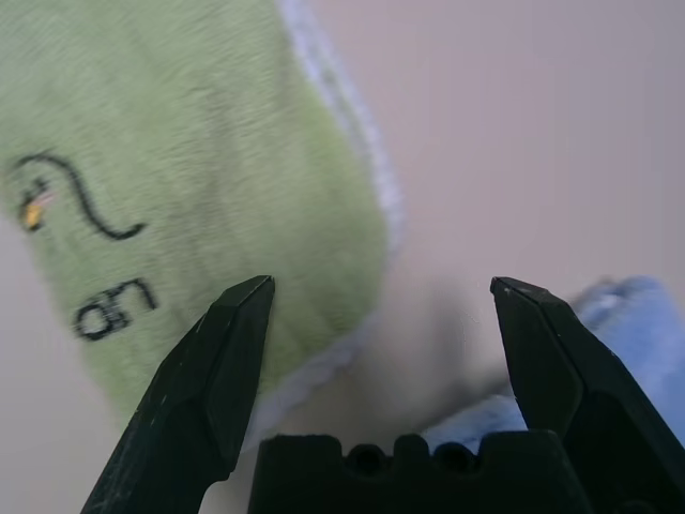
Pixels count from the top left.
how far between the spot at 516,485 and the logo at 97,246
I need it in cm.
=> Around 11.7 cm.
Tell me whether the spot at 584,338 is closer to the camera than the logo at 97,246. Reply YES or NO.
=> YES.
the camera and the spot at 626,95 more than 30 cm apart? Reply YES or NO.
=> NO.
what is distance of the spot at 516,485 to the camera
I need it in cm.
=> Around 5.9 cm.
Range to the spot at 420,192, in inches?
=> Around 6.5 in.
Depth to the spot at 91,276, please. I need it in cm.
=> Around 11.8 cm.
